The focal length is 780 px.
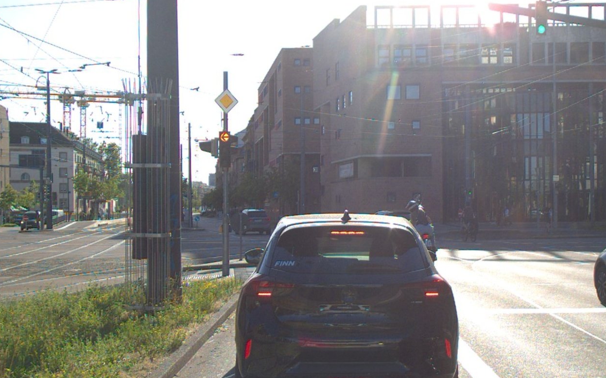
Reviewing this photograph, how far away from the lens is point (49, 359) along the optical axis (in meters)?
7.23

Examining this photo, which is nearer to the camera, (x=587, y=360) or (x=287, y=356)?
(x=287, y=356)

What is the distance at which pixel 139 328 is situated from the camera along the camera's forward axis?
8858mm

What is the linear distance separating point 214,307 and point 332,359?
5.72m

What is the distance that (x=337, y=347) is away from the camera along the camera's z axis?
18.0ft

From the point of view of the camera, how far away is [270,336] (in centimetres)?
558

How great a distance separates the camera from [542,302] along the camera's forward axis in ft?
42.0

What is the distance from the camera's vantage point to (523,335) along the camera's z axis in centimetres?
947

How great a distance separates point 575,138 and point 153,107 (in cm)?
6527

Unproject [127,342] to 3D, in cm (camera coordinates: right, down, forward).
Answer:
(-181, 152, 825)

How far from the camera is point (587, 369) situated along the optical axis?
24.5 ft

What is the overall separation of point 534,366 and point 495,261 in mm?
15556

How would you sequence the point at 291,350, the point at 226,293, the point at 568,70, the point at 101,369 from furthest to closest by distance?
the point at 568,70 > the point at 226,293 > the point at 101,369 > the point at 291,350

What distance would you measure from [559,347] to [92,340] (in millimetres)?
5195

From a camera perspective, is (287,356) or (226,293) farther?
(226,293)

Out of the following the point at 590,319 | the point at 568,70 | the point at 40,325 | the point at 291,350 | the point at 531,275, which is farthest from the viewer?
the point at 568,70

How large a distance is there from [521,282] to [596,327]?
6507 millimetres

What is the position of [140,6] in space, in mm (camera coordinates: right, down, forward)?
(-2204, -2374, 10956)

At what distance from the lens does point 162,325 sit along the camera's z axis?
9417 millimetres

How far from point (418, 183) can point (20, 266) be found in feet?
174

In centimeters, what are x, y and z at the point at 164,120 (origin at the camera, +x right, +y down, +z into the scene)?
(-191, -91, 1103)

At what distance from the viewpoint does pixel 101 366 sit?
23.6ft

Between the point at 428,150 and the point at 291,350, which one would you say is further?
the point at 428,150
